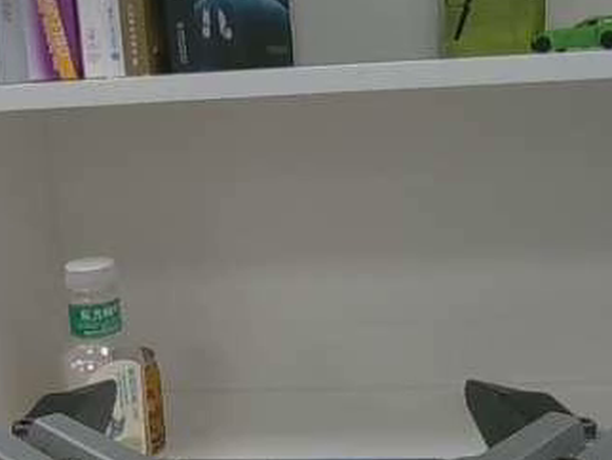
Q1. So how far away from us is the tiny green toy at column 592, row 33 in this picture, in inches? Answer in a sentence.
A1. From the lens, the tiny green toy at column 592, row 33 is about 20.4 inches away.

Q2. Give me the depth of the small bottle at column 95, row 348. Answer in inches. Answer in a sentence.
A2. Looking through the camera, the small bottle at column 95, row 348 is about 21.6 inches away.

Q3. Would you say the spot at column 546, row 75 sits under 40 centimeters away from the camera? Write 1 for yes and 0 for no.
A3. 0

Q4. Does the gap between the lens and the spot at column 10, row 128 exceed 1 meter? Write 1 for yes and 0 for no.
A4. 0

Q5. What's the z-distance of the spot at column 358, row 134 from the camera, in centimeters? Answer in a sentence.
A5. The spot at column 358, row 134 lies at roughly 71.7 centimeters from the camera.

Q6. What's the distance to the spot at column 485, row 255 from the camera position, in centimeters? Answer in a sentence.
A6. The estimated depth of the spot at column 485, row 255 from the camera is 74.2 centimeters.

